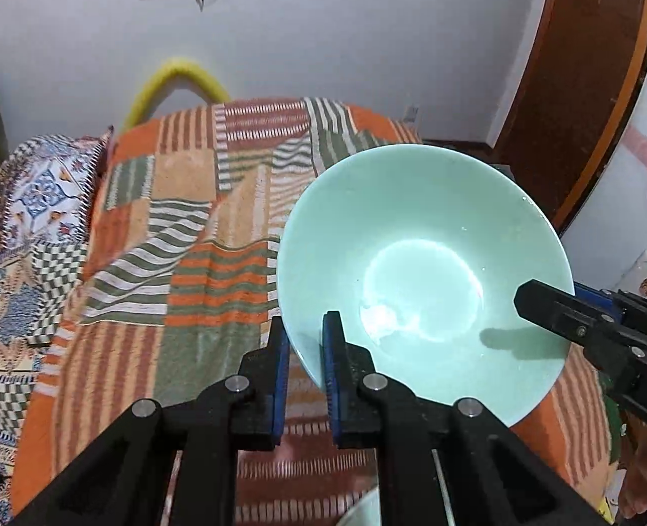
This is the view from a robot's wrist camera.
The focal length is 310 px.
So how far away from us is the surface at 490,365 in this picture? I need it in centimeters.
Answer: 13.4 centimeters.
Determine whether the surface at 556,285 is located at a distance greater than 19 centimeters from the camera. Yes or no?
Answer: No.
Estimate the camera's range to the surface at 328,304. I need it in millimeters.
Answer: 137 millimeters.
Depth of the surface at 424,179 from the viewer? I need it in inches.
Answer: 6.3 inches.
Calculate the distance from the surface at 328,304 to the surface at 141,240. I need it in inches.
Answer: 14.4 inches.
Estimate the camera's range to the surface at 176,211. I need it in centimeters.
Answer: 44.1 centimeters.
